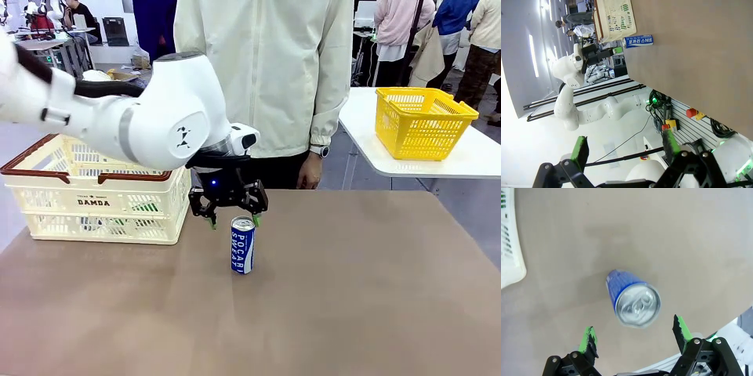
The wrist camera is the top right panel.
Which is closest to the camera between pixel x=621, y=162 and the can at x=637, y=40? can at x=637, y=40
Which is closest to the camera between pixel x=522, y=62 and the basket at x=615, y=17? basket at x=615, y=17
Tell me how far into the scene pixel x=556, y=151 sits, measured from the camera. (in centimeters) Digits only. 195.1
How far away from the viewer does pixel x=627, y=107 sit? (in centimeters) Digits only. 103.9
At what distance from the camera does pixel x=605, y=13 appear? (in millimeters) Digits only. 685
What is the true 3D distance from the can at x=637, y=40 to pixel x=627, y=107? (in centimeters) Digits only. 55.6
